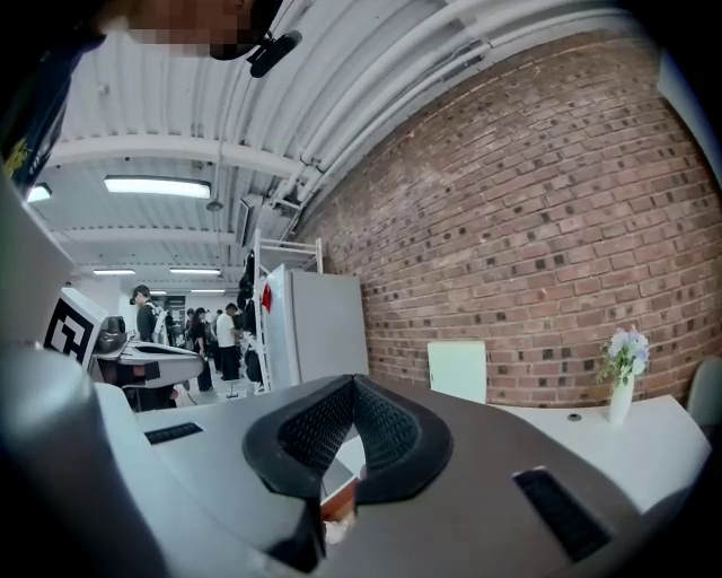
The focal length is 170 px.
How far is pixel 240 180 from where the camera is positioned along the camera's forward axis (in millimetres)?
1533

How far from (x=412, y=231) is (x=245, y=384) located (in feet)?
9.917

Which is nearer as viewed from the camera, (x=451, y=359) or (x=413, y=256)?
(x=451, y=359)

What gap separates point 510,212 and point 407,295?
0.646 m

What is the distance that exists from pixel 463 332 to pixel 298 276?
0.860 meters

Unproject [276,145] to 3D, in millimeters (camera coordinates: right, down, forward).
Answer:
(-770, -1310, 1194)

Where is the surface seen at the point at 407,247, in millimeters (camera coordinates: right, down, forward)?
(268, -231, 943)

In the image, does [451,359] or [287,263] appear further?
[287,263]

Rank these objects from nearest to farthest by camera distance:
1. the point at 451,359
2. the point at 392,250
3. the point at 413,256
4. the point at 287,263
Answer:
1. the point at 451,359
2. the point at 413,256
3. the point at 392,250
4. the point at 287,263

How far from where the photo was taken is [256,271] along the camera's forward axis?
1.147m

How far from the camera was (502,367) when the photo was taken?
0.561m

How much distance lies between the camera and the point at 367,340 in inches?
46.71

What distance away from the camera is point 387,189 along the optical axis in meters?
1.048

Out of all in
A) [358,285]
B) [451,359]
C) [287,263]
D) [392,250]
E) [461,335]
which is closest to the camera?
[451,359]

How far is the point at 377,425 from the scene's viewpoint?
0.256 feet

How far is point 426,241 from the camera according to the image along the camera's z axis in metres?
0.852

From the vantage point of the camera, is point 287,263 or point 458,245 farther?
point 287,263

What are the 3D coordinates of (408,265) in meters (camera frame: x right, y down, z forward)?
(0.271, -0.126, 0.939)

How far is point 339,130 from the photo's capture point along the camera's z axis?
3.337 feet

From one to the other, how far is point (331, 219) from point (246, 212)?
112.8 cm

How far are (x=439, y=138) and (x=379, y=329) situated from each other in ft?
4.050

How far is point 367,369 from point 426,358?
418 mm

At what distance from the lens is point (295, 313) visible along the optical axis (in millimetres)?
815
